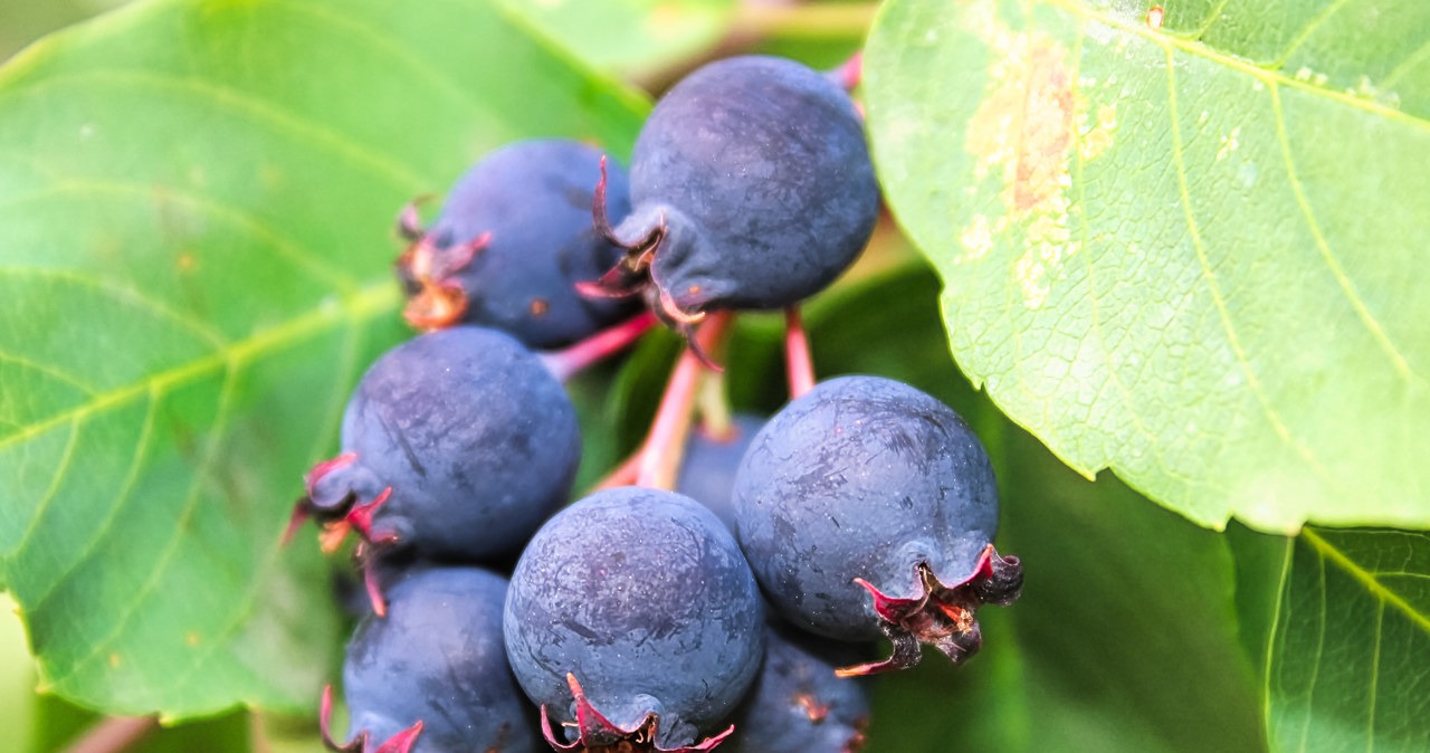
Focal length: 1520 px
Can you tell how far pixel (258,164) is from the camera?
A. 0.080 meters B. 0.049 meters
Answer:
A
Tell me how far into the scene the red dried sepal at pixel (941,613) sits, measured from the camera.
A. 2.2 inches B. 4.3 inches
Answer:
A
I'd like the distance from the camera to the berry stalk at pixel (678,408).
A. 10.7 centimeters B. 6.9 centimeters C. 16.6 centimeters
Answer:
B
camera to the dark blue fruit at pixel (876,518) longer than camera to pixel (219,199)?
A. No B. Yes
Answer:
A
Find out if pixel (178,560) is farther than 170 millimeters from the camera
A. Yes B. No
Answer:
B
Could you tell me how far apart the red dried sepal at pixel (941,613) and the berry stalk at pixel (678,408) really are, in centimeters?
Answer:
1.8 centimeters
